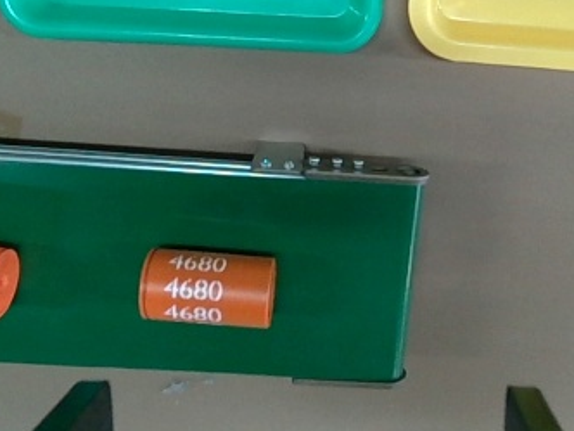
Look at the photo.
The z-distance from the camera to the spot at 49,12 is 45.8 centimeters.
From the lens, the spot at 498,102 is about 47.1 centimeters away.
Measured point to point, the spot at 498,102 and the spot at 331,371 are 22.8 centimeters apart.
